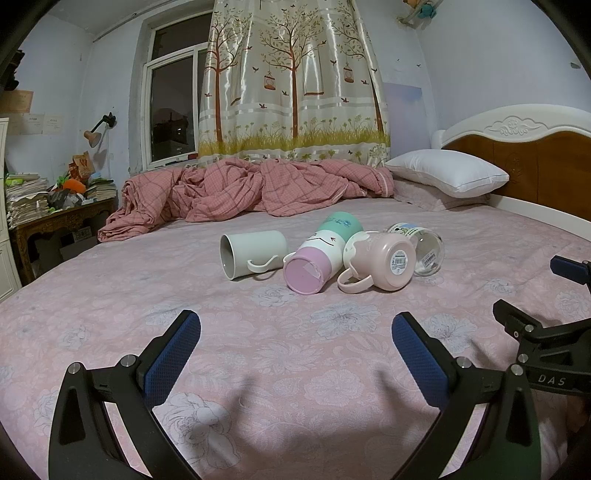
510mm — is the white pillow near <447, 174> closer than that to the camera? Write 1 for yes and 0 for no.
0
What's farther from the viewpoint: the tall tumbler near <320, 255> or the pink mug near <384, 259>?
the tall tumbler
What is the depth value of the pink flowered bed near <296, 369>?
180mm
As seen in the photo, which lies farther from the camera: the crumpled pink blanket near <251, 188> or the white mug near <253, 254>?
the crumpled pink blanket
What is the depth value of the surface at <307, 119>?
1202mm
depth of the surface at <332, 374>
170mm
